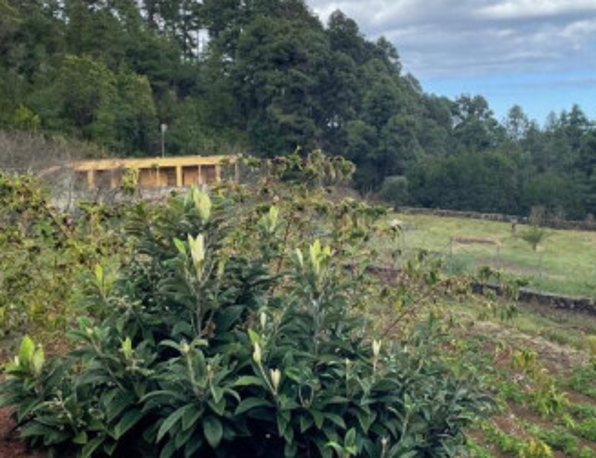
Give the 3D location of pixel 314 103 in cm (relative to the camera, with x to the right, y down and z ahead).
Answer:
(82, -591, 3314)

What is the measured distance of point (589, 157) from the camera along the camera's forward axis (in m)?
30.4

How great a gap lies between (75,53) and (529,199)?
19976mm

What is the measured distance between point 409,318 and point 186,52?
36.8 m

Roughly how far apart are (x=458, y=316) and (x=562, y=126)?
41.3 m

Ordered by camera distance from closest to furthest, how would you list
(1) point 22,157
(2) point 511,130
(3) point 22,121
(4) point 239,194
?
(4) point 239,194 < (1) point 22,157 < (3) point 22,121 < (2) point 511,130

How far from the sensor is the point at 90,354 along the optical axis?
2475mm

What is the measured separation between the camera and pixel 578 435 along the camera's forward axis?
701cm

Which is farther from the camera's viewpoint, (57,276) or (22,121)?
(22,121)

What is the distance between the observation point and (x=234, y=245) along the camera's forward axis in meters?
3.05

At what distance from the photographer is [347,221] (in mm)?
3525

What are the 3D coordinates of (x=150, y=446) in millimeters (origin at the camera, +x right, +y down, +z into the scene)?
(-472, 706, 2416)

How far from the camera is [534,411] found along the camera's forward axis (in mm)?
7666

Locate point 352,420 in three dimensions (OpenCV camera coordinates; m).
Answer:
(0.18, 0.63, 2.33)

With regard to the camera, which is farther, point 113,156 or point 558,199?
point 558,199

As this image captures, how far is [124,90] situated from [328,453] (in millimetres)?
25568

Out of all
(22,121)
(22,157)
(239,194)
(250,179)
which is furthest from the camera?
(22,121)

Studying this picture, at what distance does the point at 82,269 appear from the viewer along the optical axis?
366cm

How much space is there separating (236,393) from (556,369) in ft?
27.1

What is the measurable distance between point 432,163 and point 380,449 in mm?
31876

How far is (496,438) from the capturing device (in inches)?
250

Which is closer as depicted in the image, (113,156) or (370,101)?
(113,156)

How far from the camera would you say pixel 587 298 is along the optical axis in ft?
47.9
